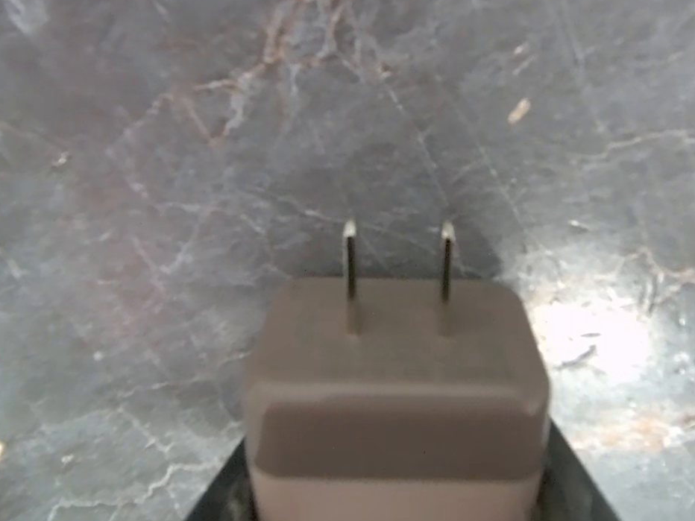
- less depth (the spot at (506, 33) vs the spot at (248, 305)): the spot at (506, 33)
- the spot at (689, 448) vs the spot at (263, 414) farther: the spot at (689, 448)
- camera range to the spot at (243, 460): 8.8 centimeters
- distance camera to the spot at (26, 466): 11.3 centimeters
- the spot at (379, 130) z-depth: 7.5 centimeters
